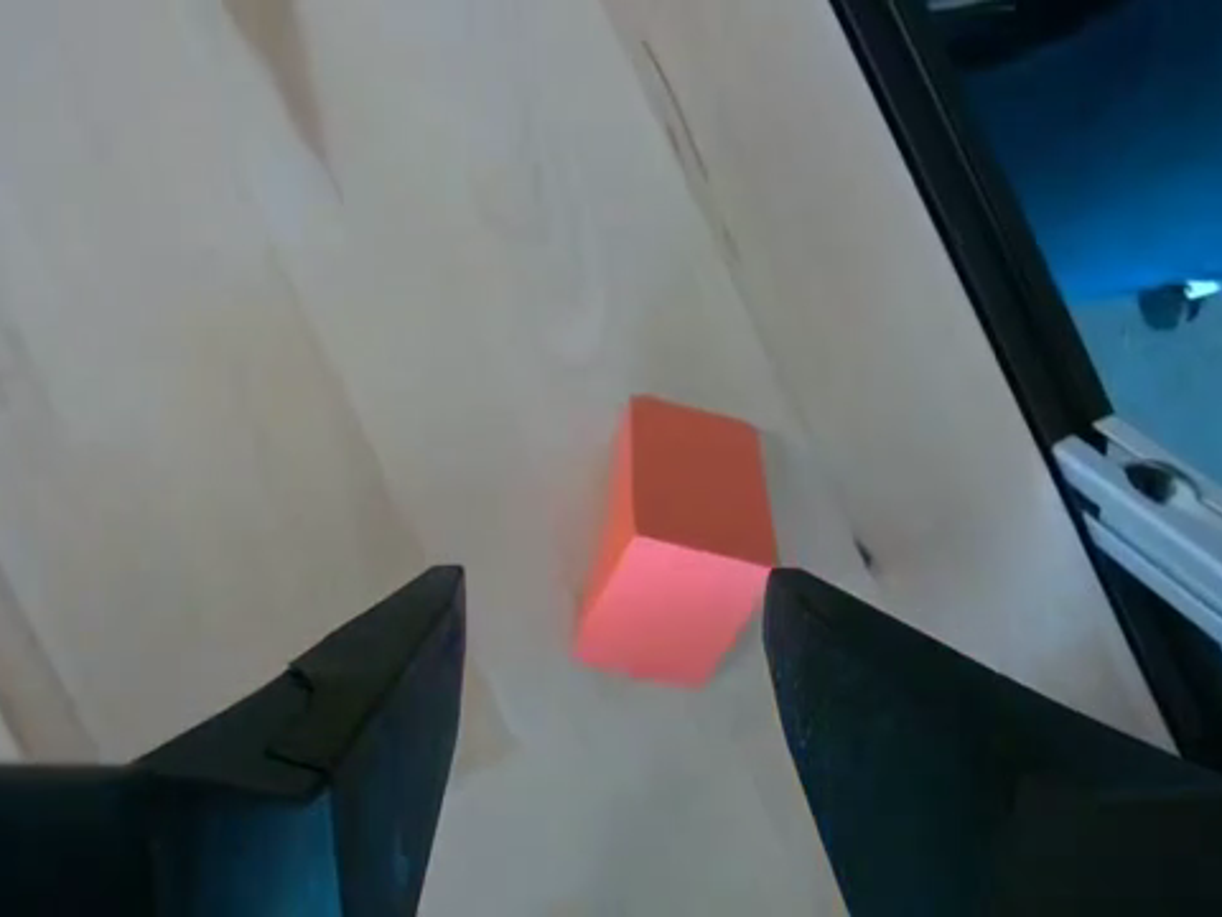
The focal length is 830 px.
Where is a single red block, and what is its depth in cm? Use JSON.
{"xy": [675, 541], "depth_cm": 15.3}
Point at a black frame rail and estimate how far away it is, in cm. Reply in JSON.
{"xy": [1006, 334], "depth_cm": 19.4}
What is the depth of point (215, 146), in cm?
17.3
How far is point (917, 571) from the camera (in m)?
0.191
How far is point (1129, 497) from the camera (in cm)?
18.5
